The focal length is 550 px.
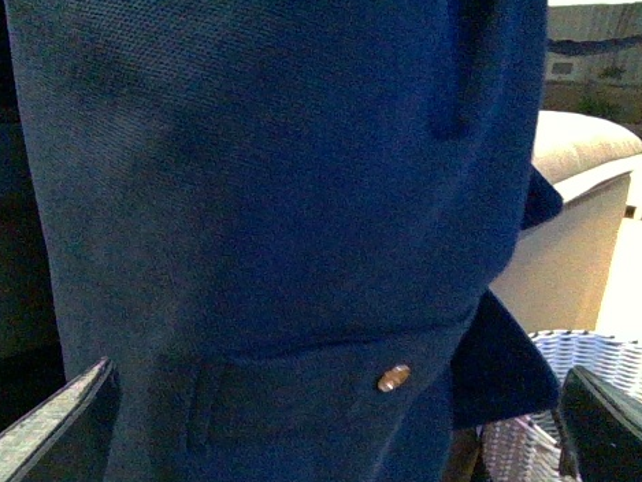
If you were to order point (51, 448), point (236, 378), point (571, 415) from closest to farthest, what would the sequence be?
point (51, 448) → point (571, 415) → point (236, 378)

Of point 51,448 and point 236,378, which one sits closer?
point 51,448

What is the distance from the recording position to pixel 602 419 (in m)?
0.09

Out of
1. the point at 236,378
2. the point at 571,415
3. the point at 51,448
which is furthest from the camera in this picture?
the point at 236,378

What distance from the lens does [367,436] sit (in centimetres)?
17.0

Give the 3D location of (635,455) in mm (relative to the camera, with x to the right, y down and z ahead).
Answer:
(47, 32, 83)

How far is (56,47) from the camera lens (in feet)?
0.38

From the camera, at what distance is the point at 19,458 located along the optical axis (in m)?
0.07

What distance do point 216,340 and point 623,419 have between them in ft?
0.28

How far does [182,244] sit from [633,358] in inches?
35.51

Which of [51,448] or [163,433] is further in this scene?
[163,433]

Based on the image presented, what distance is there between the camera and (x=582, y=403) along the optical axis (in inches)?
3.76

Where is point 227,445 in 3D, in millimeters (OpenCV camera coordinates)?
(-25, 56, 144)

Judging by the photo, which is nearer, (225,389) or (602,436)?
(602,436)

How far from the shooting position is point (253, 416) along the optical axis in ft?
0.47

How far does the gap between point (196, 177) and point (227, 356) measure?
4.5 cm

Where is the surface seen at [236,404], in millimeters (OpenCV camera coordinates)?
(-22, 42, 138)

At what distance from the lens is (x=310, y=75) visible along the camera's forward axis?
113mm

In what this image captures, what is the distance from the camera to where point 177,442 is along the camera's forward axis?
139 mm

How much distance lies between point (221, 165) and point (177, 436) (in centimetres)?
7.3

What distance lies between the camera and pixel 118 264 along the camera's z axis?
0.13m

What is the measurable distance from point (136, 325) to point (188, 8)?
0.07 m

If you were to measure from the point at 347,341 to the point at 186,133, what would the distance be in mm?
71
